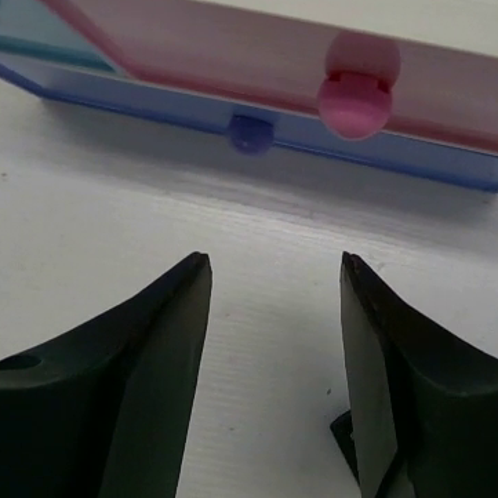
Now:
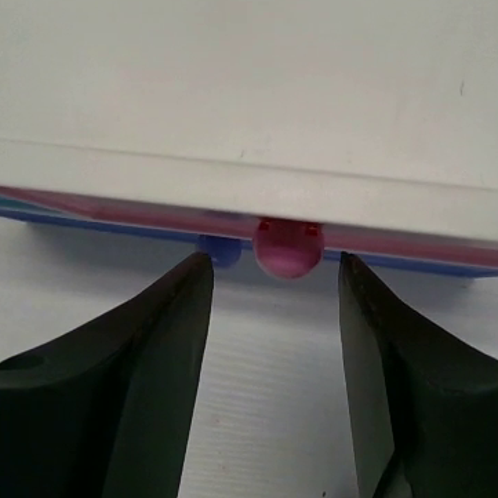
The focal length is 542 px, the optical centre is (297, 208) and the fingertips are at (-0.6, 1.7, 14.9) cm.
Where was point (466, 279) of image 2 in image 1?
[490, 194]
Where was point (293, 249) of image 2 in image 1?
[364, 102]
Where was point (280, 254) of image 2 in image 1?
[350, 107]
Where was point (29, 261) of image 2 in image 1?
[43, 139]
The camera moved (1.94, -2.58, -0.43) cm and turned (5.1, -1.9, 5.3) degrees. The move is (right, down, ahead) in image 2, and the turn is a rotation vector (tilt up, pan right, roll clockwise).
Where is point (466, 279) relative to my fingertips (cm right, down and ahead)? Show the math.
Same point in image 1: (490, 194)
Lens distortion: small
With the camera's turn undone = (490, 194) rotated by (-5.1, 1.9, -5.3) degrees = (511, 223)
Disparity in y = 223 - 279 = -56 px
Pixels from centre = 223 - 208 = 15 px
Depth = (focal length * move down - pixels from centre * move ahead) / disparity = (542 * (-2.58) - 15 * (-0.43)) / (-56) = (-1398.36 - (-6.45)) / (-56) = -1391.91 / (-56) = 24.9 cm
Right of the camera = (x - centre x) * depth / focal length = (466 - 297) * 24.9 / 542 = 7.8 cm
Down from the camera = (y - centre y) * depth / focal length = (279 - 208) * 24.9 / 542 = 3.3 cm
From the fingertips = (right, down, depth) - fingertips = (7.8, 3.3, 24.9) - (-0.6, 1.7, 14.9) = (8.4, 1.6, 10.0) cm
Between the fingers? no
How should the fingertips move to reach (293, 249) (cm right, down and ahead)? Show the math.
Same point in image 1: (364, 102)
Lens distortion: small
With the camera's turn undone = (364, 102) rotated by (-5.1, 1.9, -5.3) degrees = (373, 144)
Disparity in y = 144 - 249 = -105 px
Pixels from centre = 144 - 208 = -64 px
Depth = (focal length * move down - pixels from centre * move ahead) / disparity = (542 * (-2.58) - (-64) * (-0.43)) / (-105) = (-1398.36 - 27.52) / (-105) = -1425.88 / (-105) = 13.6 cm
Right of the camera = (x - centre x) * depth / focal length = (293 - 297) * 13.6 / 542 = -0.1 cm
Down from the camera = (y - centre y) * depth / focal length = (249 - 208) * 13.6 / 542 = 1.0 cm
From the fingertips = (right, down, depth) - fingertips = (-0.1, 1.0, 13.6) - (-0.6, 1.7, 14.9) = (0.5, -0.7, -1.3) cm
Between the fingers? maybe
